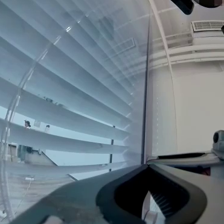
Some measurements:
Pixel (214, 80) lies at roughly 99.7 cm from the camera.
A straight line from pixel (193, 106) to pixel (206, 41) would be 127.2 cm long.
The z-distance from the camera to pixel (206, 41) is 80.5 cm.
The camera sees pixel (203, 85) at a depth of 113.3 cm.
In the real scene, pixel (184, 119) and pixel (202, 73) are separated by 115.1 cm, point to point.
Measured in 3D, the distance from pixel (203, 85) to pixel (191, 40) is 106.3 cm.
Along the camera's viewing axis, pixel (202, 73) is 119.9 cm out.
